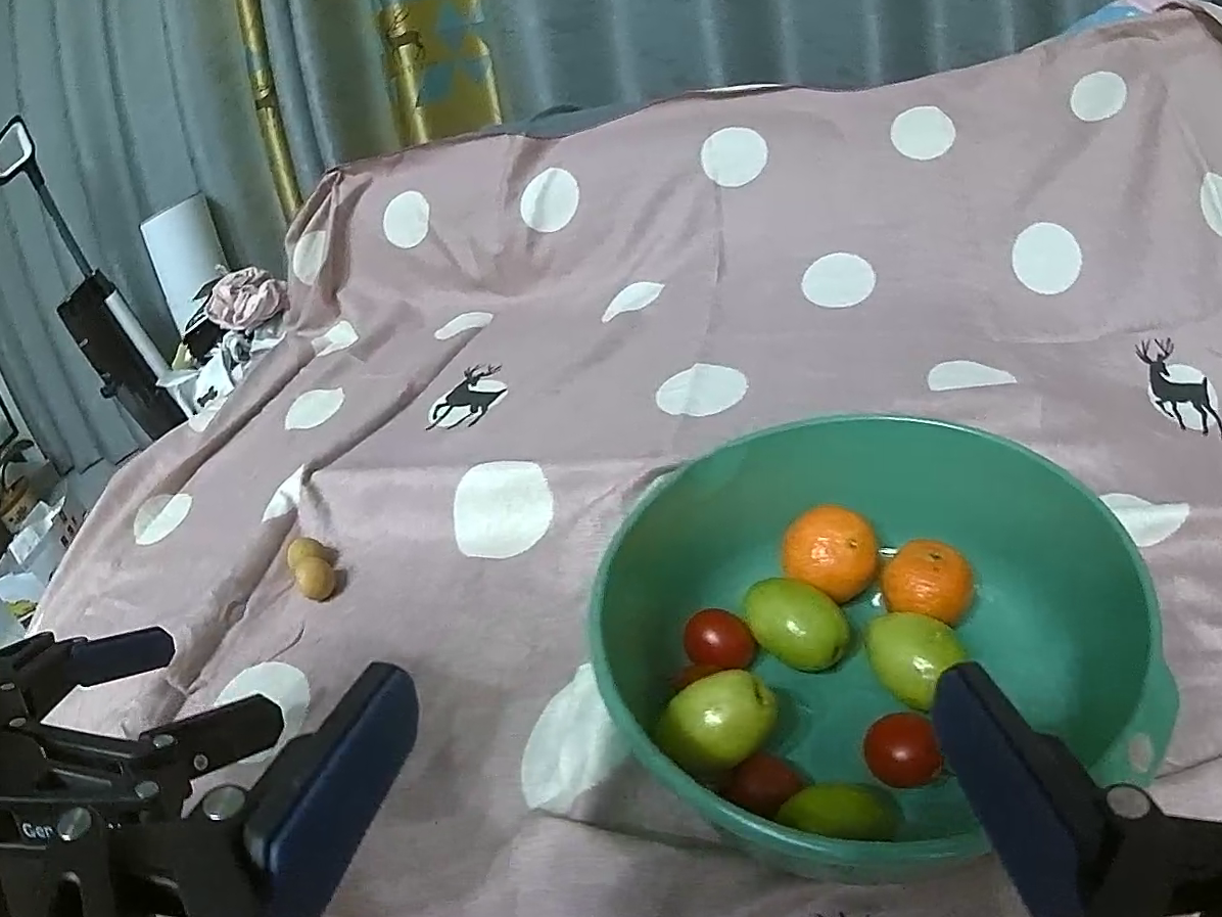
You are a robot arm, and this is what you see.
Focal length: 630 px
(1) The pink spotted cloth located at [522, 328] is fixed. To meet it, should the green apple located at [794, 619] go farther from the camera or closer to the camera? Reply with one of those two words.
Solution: farther
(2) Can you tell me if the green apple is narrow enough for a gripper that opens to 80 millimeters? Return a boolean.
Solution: True
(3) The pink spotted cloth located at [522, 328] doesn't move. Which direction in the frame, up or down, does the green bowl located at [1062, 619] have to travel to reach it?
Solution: up
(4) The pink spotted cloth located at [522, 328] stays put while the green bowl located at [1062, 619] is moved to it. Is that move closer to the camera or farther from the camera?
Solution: farther
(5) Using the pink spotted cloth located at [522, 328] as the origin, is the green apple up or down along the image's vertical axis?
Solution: down
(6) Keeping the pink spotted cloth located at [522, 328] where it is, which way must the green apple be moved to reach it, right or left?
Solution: left
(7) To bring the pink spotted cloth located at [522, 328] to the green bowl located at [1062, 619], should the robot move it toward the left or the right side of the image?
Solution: right
